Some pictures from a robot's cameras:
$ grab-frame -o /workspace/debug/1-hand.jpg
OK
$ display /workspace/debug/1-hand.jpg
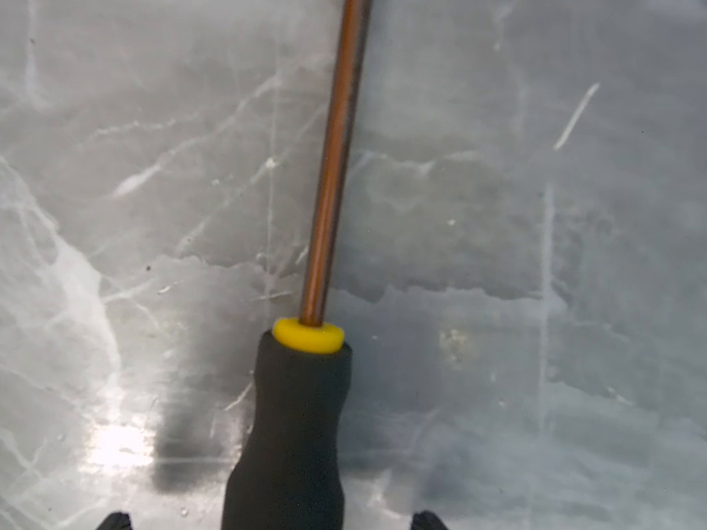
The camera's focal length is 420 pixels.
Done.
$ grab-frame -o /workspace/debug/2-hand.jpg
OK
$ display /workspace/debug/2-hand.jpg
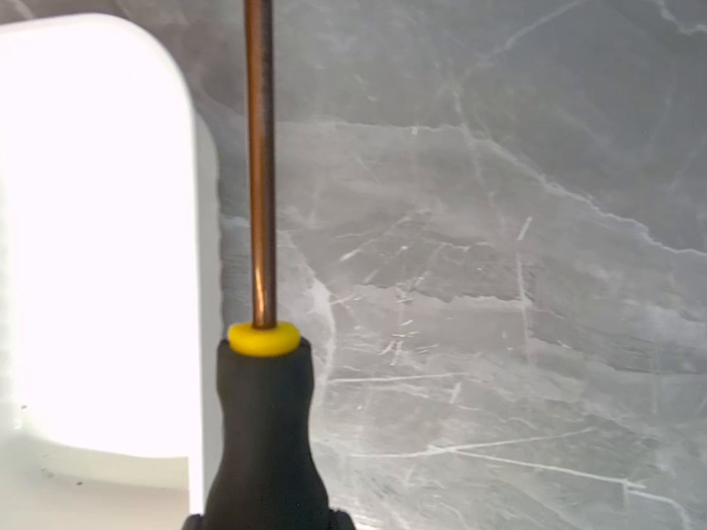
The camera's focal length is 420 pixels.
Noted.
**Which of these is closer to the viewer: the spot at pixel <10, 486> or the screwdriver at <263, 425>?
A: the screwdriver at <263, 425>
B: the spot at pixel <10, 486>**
A

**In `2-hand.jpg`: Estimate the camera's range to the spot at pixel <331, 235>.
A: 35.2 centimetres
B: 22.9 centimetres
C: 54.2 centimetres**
B

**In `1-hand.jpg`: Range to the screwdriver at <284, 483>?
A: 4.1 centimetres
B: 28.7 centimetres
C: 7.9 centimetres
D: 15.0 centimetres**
C

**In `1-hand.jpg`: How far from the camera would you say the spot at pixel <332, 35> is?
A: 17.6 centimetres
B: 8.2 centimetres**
B

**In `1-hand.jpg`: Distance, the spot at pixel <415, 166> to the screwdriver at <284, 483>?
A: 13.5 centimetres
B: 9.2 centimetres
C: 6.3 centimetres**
C

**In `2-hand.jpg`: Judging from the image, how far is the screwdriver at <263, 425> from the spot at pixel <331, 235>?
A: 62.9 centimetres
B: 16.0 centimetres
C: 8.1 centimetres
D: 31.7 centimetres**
B

